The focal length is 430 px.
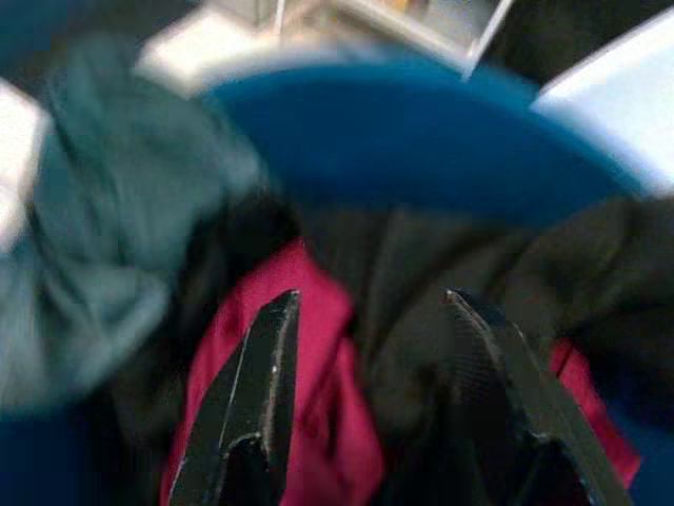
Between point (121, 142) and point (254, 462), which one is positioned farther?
point (121, 142)

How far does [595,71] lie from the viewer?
0.897ft

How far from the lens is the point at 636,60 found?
256mm

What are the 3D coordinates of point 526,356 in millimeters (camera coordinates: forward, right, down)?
(81, 36, 20)

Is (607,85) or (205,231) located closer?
(205,231)

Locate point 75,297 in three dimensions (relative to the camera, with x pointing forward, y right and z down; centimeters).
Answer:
(13.9, -8.6, 1.5)

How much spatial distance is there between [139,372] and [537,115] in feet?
0.744

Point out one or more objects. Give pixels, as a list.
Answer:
- black garment (421, 263)

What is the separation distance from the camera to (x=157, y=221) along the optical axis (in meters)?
0.166

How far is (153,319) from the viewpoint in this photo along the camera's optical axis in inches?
6.29

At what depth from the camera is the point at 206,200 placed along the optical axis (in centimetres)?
18.8

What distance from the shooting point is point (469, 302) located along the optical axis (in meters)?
0.102

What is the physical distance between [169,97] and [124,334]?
0.095 metres

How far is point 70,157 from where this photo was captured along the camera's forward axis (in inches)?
5.82

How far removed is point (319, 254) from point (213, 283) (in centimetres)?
5.5

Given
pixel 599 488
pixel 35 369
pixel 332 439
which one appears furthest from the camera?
pixel 332 439

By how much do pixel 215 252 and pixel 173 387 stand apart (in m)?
0.061

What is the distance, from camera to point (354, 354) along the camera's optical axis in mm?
202
